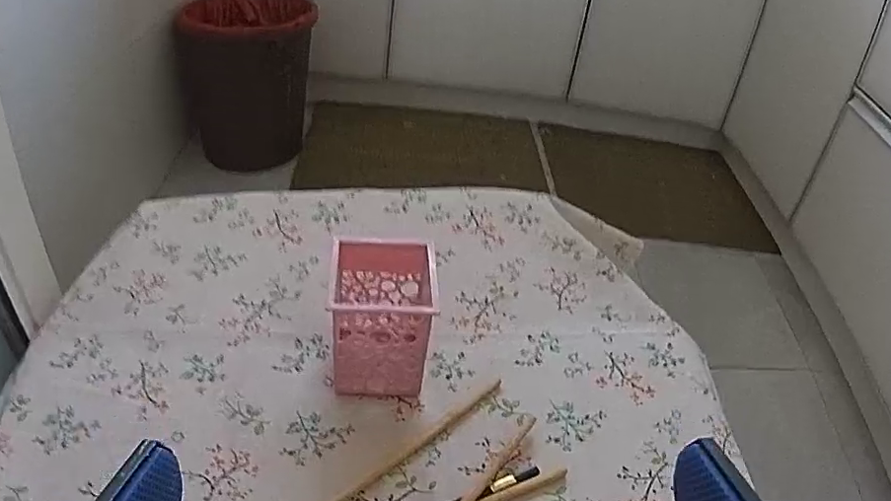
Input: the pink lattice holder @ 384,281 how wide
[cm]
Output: 6.7
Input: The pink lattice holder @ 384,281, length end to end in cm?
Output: 11.9
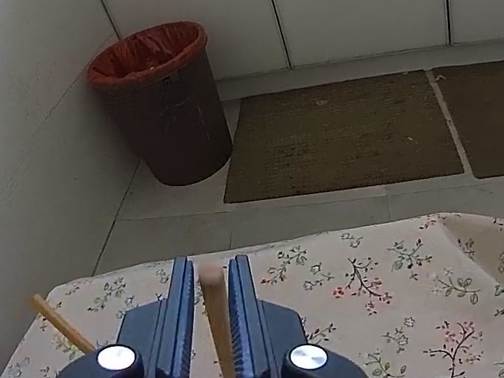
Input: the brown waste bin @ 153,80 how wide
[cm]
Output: 21.7
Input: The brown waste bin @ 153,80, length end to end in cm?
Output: 36.9
